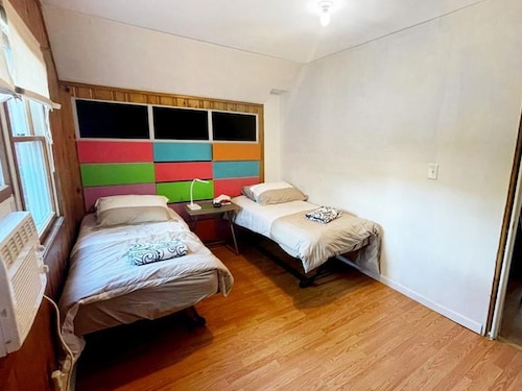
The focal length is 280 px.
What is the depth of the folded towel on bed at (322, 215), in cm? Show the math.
Edge pixels: (307, 212), (338, 217)
True size: about 33.9 cm
Size in the image = sqrt((338 - 307)^2 + (217 - 212)^2) = 31 px
Depth = focal length * true size / size in the image = 280 * 33.9 / 31 = 306.2 cm
